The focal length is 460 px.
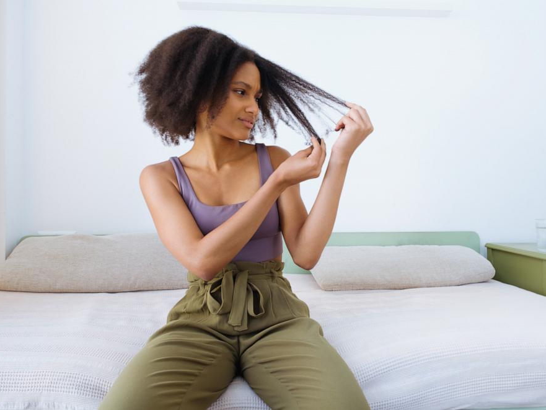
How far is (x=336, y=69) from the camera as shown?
2.56 metres

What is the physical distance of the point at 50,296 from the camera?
1938 millimetres

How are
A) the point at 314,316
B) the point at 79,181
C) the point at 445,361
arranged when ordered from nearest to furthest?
the point at 445,361 < the point at 314,316 < the point at 79,181

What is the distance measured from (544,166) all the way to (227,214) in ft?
7.29

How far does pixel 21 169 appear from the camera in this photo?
8.06 feet

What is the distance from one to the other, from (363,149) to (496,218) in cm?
87

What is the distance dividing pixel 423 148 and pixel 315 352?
189 centimetres

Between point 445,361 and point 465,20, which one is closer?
point 445,361

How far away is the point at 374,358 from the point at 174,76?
3.03 ft

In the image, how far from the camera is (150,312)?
1.68 meters

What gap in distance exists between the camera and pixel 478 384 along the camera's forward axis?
1170mm

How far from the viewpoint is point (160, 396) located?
34.0 inches

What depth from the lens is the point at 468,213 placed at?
2.62 metres

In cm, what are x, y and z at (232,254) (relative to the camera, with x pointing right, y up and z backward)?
(-10, -12, -111)

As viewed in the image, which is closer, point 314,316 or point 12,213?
point 314,316

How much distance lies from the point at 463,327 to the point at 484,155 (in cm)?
154

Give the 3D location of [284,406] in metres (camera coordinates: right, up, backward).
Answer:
(0.02, -0.40, -0.92)

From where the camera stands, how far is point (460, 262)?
216 cm

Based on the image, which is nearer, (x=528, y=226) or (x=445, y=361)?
(x=445, y=361)

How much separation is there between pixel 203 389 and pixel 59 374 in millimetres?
384

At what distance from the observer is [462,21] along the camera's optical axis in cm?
258

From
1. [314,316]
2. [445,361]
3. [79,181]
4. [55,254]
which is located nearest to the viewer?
[445,361]

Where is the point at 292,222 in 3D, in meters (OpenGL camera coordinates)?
(0.05, -0.05, -1.26)
